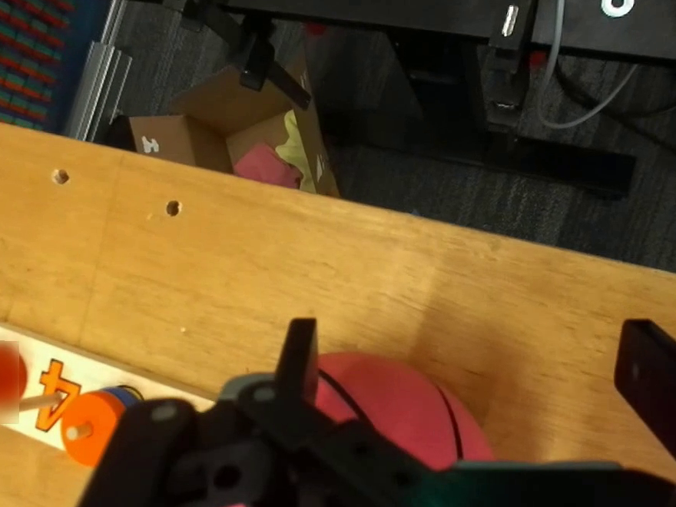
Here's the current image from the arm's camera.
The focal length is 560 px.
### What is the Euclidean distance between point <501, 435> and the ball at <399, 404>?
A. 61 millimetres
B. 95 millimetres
B

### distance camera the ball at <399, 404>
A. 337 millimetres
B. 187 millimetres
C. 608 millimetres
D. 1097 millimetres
B

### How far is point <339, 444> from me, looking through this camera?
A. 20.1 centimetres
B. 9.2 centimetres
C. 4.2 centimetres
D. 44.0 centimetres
B

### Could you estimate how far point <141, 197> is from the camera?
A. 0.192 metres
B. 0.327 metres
B

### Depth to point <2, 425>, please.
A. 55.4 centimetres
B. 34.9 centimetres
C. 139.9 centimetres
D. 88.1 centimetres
B

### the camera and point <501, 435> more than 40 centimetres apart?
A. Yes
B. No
B

